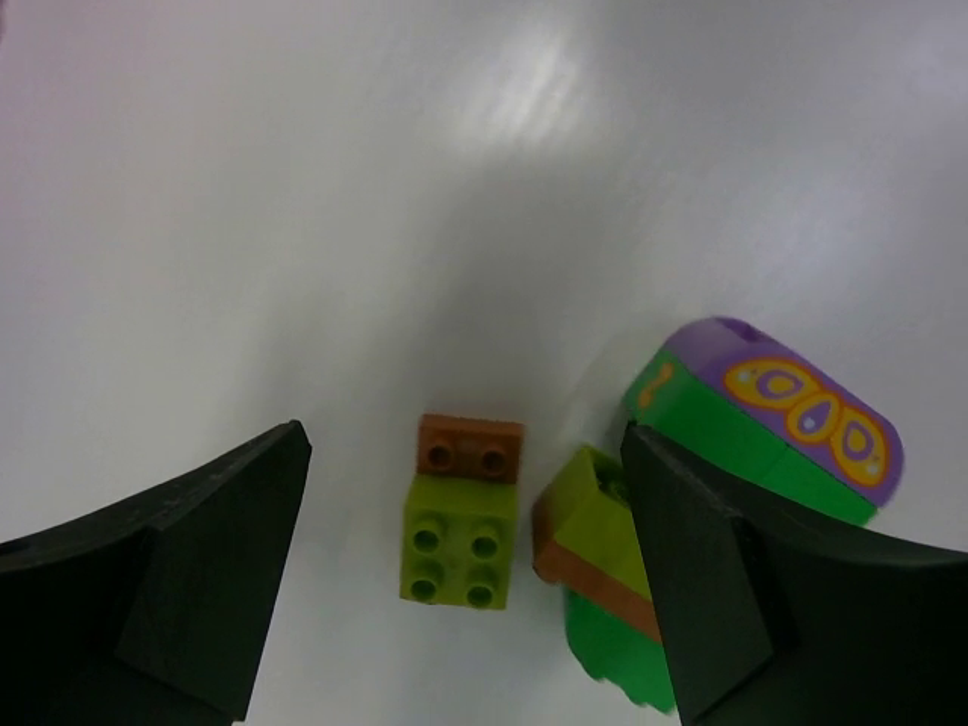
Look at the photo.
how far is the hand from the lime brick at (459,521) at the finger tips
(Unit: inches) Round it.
1 inch
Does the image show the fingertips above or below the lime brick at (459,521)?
above
